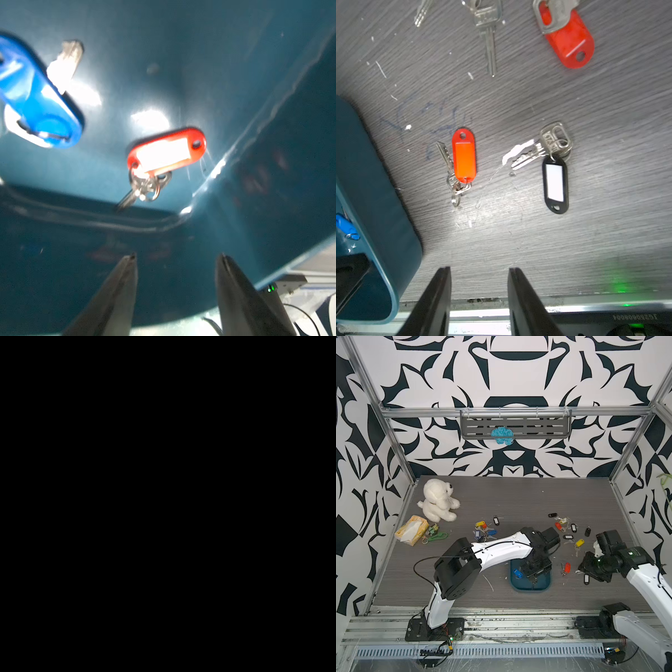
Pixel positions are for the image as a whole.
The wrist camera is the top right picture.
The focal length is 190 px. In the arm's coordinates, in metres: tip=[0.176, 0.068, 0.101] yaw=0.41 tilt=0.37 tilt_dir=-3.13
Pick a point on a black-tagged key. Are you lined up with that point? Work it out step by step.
Black-tagged key: at (555, 186)
Going straight down, the gripper lands at: (520, 194)
Error right in the picture ≈ 0.031 m
Error up in the picture ≈ 0.015 m
Picture right, in the arm's axes = (cos(yaw), sin(yaw)) = (cos(0.41), sin(0.41)) = (0.917, 0.399)
Picture up, in the arm's axes = (-sin(yaw), cos(yaw)) = (-0.399, 0.917)
Move = error right · picture right + error up · picture up = 0.031 · (0.917, 0.399) + 0.015 · (-0.399, 0.917) = (0.022, 0.026) m
New position = tip + move = (0.176, 0.068) + (0.022, 0.026) = (0.198, 0.094) m
Distance to move = √(0.022² + 0.026²) = 0.034 m
Lined up (within 0.02 m)? 0.034 ≥ 0.02, so no
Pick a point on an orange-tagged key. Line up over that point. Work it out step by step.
Orange-tagged key: at (463, 157)
Going straight down, the gripper lands at: (520, 194)
Error right in the picture ≈ -0.054 m
Error up in the picture ≈ 0.031 m
Picture right, in the arm's axes = (cos(yaw), sin(yaw)) = (cos(0.41), sin(0.41)) = (0.917, 0.399)
Picture up, in the arm's axes = (-sin(yaw), cos(yaw)) = (-0.399, 0.917)
Move = error right · picture right + error up · picture up = -0.054 · (0.917, 0.399) + 0.031 · (-0.399, 0.917) = (-0.062, 0.007) m
New position = tip + move = (0.176, 0.068) + (-0.062, 0.007) = (0.114, 0.075) m
Distance to move = √((-0.062)² + 0.007²) = 0.062 m
Lined up to begin with (within 0.02 m)? 0.062 ≥ 0.02, so no
